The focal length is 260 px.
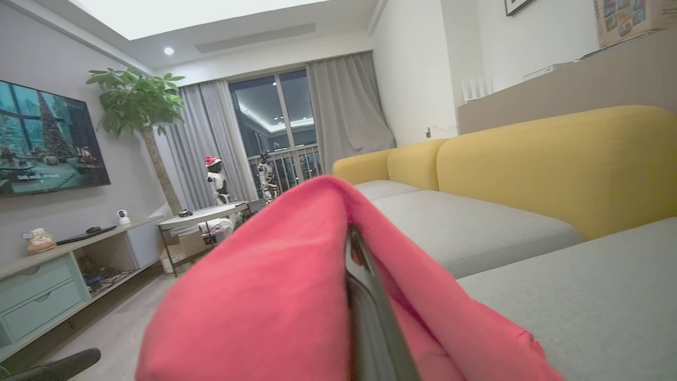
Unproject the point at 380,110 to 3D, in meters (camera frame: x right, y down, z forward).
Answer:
(0.593, -1.137, 3.718)

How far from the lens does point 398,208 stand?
54.72 inches

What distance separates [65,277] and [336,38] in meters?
3.796

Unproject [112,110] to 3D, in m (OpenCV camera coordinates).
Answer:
(-2.116, -0.762, 2.425)

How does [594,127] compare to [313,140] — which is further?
[313,140]

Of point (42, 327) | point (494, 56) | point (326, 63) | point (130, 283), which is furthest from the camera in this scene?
point (326, 63)

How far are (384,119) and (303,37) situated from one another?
1626 mm

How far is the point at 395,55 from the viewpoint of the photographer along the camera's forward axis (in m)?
2.971

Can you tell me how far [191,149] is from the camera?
349.8 cm

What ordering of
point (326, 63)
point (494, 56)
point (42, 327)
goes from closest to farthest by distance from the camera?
point (42, 327), point (494, 56), point (326, 63)

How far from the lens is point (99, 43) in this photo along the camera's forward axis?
254.8cm

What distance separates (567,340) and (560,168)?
71.6cm

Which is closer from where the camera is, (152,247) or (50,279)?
(50,279)

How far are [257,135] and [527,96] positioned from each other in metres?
3.410

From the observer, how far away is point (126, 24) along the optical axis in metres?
2.614

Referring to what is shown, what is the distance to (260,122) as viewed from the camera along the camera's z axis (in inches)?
155.25

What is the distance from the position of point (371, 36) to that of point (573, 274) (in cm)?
397.4

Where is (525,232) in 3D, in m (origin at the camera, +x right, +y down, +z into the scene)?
(0.581, 0.126, 0.811)

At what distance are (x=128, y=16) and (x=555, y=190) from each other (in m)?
3.697

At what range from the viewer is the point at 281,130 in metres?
3.970

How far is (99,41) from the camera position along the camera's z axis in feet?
8.411

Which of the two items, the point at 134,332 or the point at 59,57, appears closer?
the point at 134,332

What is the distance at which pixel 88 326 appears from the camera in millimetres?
1613
